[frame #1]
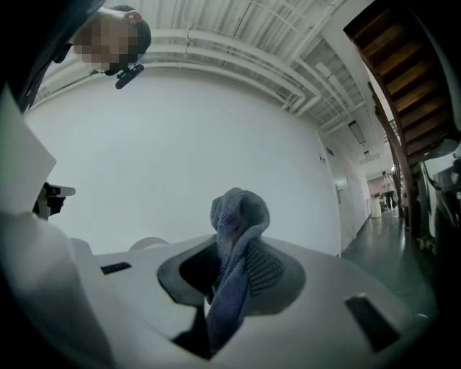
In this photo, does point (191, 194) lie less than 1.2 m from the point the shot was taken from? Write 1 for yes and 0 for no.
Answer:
1
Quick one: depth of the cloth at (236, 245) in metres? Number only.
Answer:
0.091
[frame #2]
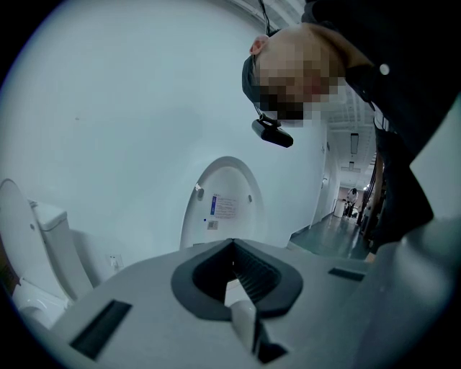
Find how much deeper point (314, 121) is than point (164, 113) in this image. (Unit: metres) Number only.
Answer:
0.887
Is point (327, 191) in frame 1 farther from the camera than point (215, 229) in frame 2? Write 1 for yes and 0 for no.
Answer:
1
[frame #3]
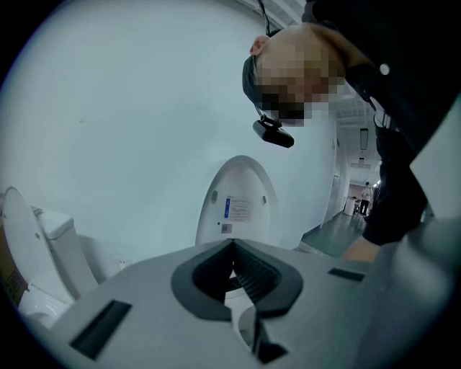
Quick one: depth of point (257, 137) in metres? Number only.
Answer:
0.529
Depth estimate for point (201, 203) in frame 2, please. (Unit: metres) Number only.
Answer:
0.415
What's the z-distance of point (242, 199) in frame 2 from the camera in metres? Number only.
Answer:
0.528
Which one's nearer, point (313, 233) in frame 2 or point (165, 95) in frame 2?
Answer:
point (165, 95) in frame 2
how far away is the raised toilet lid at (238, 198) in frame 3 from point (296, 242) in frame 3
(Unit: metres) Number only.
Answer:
1.048
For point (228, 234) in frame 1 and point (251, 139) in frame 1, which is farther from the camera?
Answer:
point (251, 139) in frame 1
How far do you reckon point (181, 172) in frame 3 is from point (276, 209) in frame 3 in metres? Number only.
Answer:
0.460
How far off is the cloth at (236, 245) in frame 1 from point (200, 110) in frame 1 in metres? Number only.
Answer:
0.989
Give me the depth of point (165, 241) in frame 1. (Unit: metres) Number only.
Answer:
0.432
